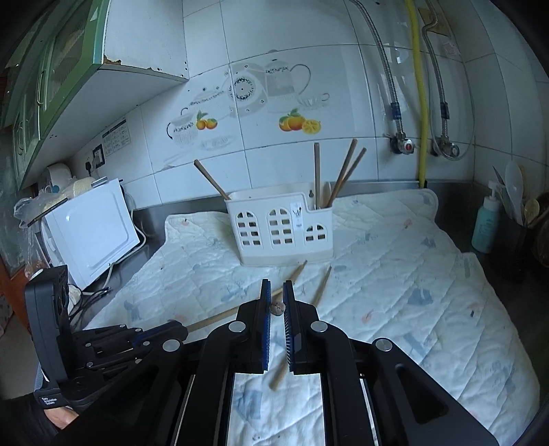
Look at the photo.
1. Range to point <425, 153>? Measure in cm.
approximately 39.4 centimeters
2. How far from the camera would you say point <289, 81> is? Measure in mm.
approximately 408 millimeters
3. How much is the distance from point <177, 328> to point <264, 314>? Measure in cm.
approximately 14.6 centimeters
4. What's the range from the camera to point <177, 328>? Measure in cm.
approximately 18.6 centimeters
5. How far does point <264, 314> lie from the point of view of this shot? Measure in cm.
approximately 9.2 centimeters
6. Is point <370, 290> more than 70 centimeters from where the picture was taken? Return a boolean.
false
